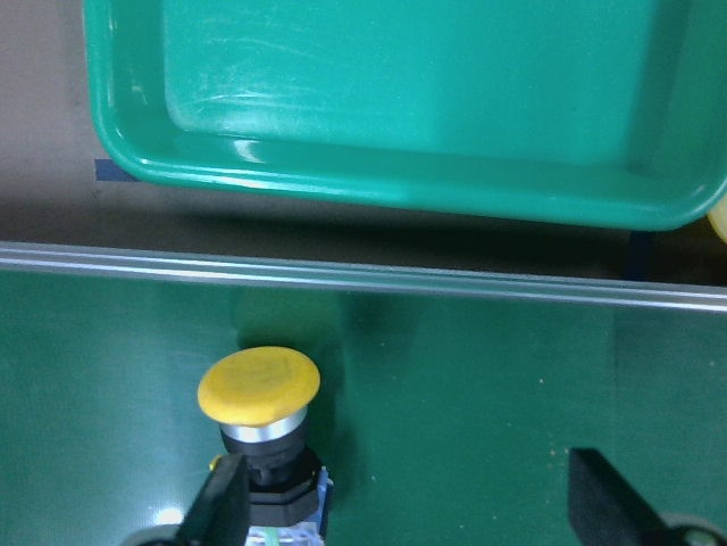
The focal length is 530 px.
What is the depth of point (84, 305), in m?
0.188
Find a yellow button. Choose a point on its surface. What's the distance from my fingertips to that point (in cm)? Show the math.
Where the fingertips would meet: at (404, 463), depth ≈ 16.0 cm
Yellow button: at (258, 386), depth ≈ 17.0 cm
Ahead = object depth - fingertip depth = 17.0 - 16.0 = 1.0 cm
Right of the fingertips ≈ -4.6 cm
Down from the fingertips ≈ -2.1 cm
Distance = √(ahead² + right² + down²) = √(1.0² + (-4.6)² + (-2.1)²) = 5.2 cm
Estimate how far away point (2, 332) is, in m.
0.195
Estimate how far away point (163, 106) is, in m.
0.227
